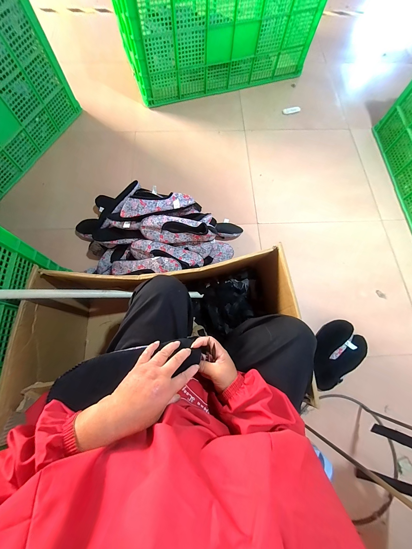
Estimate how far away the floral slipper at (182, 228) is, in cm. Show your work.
Edges: (141, 233), (215, 233)
Physical size across the line of sight ≈ 25.9 cm
Size in the image = 215 - 141 = 74 px
Focal length ≈ 220 px
Depth = focal length * physical size / size in the image = 220 * 25.9 / 74 = 77.0 cm
